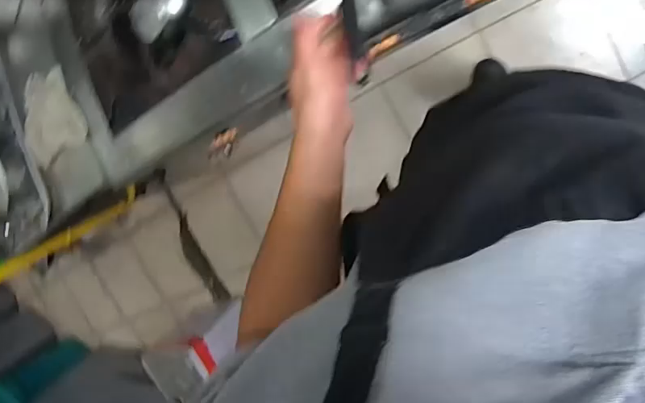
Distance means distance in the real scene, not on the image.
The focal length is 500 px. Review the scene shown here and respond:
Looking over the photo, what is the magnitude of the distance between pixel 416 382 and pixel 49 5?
85.2cm

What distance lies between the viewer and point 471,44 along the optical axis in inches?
46.36

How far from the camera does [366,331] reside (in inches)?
8.64

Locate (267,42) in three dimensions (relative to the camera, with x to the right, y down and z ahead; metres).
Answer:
(-0.077, -0.199, 0.618)

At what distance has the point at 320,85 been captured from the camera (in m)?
0.48

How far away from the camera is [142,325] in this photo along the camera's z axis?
1.97 m

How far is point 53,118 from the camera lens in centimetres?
75.2

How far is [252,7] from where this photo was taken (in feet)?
1.98

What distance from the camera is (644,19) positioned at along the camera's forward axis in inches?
39.60

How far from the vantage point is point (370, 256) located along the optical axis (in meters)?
0.27

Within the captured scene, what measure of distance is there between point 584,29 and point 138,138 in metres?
1.06

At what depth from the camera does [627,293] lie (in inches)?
8.07

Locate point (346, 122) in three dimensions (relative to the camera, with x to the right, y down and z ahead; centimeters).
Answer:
(2.4, -8.0, 50.5)

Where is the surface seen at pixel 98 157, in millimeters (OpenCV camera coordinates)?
(-382, -55, 775)
